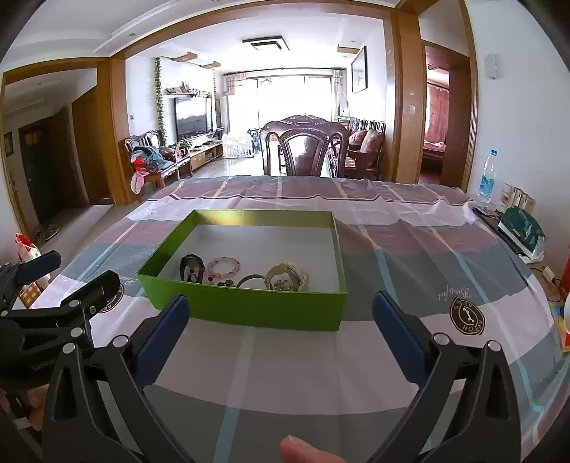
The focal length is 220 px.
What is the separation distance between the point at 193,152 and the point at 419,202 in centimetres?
410.6

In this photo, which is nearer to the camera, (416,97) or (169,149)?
(416,97)

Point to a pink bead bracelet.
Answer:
(224, 266)

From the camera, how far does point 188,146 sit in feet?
12.05

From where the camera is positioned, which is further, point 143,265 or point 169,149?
point 169,149

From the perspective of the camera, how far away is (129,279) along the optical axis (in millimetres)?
341

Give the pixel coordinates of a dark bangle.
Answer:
[251,279]

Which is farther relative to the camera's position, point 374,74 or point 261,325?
point 374,74

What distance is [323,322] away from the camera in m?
0.25

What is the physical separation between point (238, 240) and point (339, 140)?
2.704 ft

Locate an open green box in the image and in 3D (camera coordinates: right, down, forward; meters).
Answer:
(249, 310), at (-0.042, 0.095, 0.252)

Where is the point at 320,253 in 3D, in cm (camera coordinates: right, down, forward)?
(6.6, 4.0, 40.3)

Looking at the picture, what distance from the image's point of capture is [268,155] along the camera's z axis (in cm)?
109.1

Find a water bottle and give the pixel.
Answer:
(487,180)

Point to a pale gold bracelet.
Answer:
(290, 271)

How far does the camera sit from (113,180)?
253.9 cm

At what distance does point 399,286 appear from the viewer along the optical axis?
1.059 ft

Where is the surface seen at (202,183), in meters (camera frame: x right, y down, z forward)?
(-0.316, -0.184, 0.790)

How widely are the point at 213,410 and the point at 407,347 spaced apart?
21.3 centimetres

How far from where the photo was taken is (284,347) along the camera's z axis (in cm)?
24.6

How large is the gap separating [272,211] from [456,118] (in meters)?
3.30

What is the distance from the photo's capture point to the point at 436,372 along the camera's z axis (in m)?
0.05

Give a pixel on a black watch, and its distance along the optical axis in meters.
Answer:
(191, 267), 0.353 meters
